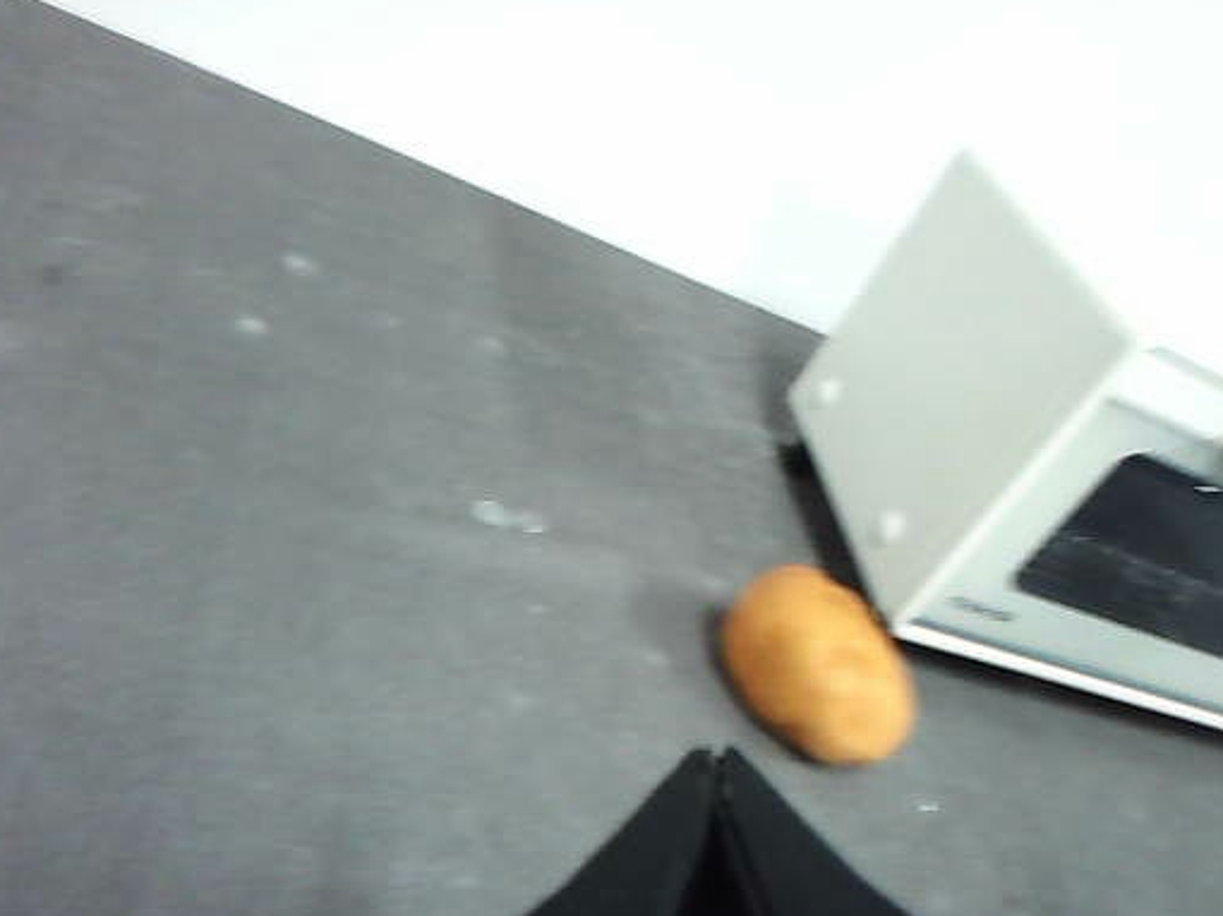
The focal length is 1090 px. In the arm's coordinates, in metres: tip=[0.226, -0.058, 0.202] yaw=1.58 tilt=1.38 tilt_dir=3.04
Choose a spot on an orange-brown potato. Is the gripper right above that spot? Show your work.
Orange-brown potato: at (816, 667)
Going straight down, the gripper lands: below the picture
Offset right in the picture ≈ 0.125 m
Offset up in the picture ≈ 0.257 m
Picture right, in the arm's axes = (cos(yaw), sin(yaw)) = (cos(1.58), sin(1.58)) = (-0.009, 1.000)
Picture up, in the arm's axes = (-sin(yaw), cos(yaw)) = (-1.000, -0.009)
Move = offset right * picture right + offset up * picture up = 0.125 * (-0.009, 1.000) + 0.257 * (-1.000, -0.009) = (-0.258, 0.123) m
Goal = tip + move = (0.226, -0.058) + (-0.258, 0.123) = (-0.032, 0.065) m
Distance to move = sqrt((-0.258)^2 + 0.123^2) = 0.286 m
Lined up (within 0.02 m)? 0.286 >= 0.02, so no
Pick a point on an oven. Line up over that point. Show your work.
Oven: at (1128, 547)
Going straight down, the gripper lands: below the picture
Offset right in the picture ≈ 0.258 m
Offset up in the picture ≈ 0.344 m
Picture right, in the arm's axes = (cos(yaw), sin(yaw)) = (cos(1.58), sin(1.58)) = (-0.009, 1.000)
Picture up, in the arm's axes = (-sin(yaw), cos(yaw)) = (-1.000, -0.009)
Move = offset right * picture right + offset up * picture up = 0.258 * (-0.009, 1.000) + 0.344 * (-1.000, -0.009) = (-0.346, 0.255) m
Goal = tip + move = (0.226, -0.058) + (-0.346, 0.255) = (-0.120, 0.197) m
Distance to move = sqrt((-0.346)^2 + 0.255^2) = 0.430 m
Lined up before moving (within 0.02 m)? 0.430 >= 0.02, so no
